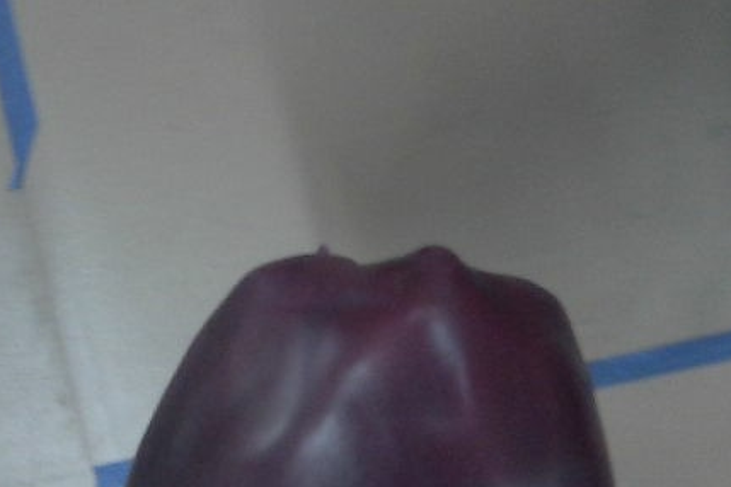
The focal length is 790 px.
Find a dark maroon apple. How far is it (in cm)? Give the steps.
Location: (374, 469)
Edges: (137, 455), (604, 445)
Size in pixels = √((604 - 137)² + (455 - 445)²) = 467 px
Actual size ≈ 9.5 cm
Distance = focal length × actual size / size in pixels = 790 × 9.5 / 467 = 16.1 cm
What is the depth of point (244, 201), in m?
0.25
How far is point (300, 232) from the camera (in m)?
0.25
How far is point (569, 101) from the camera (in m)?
0.24
